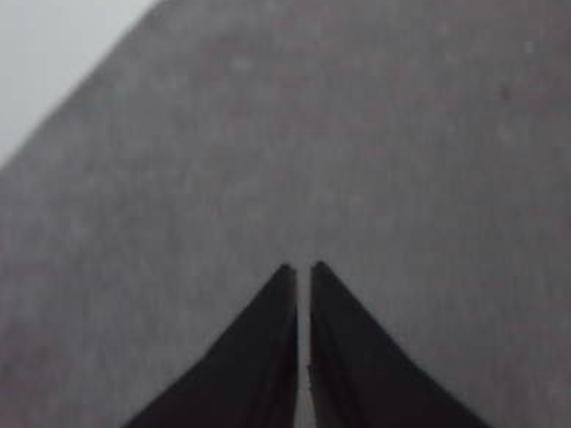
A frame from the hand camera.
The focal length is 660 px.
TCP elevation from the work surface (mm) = 148
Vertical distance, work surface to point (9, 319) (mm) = 0
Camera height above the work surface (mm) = 236
